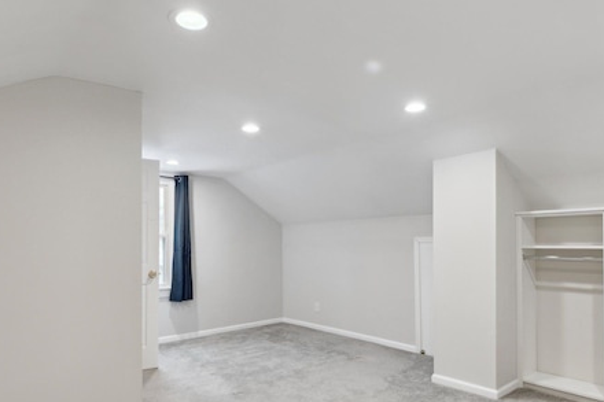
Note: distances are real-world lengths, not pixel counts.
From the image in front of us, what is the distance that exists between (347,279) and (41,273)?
384 centimetres

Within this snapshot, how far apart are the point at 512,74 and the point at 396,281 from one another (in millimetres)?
3034

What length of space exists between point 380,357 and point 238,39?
3618 millimetres

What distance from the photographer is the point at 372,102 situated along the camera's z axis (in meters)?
2.91

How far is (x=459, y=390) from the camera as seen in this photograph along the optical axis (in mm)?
3318

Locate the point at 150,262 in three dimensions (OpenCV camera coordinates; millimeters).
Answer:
(-1616, 673, 4333)

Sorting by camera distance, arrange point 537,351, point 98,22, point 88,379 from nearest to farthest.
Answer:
point 98,22 < point 88,379 < point 537,351

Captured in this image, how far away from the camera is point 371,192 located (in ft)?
15.5

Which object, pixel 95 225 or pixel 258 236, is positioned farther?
pixel 258 236

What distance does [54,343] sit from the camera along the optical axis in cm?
237

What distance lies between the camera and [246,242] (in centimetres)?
613

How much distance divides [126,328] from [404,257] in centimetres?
329

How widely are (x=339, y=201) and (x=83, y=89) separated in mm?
3209

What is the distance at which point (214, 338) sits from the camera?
213 inches

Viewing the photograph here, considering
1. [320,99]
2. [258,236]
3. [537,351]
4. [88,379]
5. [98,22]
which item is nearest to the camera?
[98,22]

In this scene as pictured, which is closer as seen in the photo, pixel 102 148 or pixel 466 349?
pixel 102 148

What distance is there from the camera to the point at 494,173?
3301 mm

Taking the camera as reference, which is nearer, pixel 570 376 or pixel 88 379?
pixel 88 379

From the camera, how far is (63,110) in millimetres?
2574

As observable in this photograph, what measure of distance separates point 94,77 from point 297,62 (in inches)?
50.2

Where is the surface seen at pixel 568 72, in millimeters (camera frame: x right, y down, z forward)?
(1542, -734, 2378)

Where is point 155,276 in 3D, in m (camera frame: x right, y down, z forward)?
(-1.57, 0.83, 4.35)

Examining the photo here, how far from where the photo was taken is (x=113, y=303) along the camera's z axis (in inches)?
102
